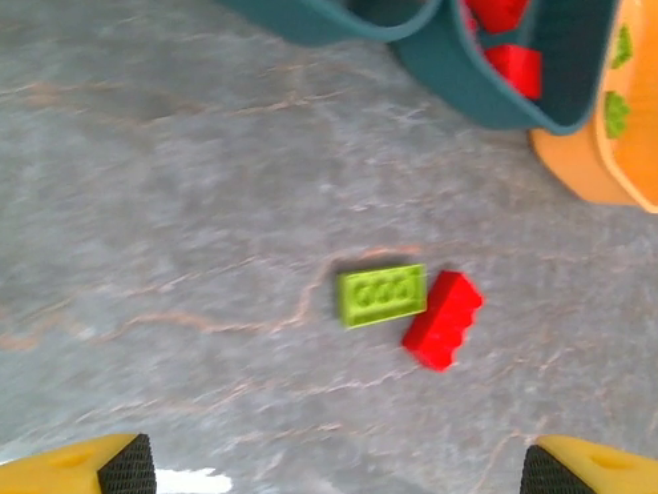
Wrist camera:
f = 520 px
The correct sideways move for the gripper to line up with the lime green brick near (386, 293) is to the right.
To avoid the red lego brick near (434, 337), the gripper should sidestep left.
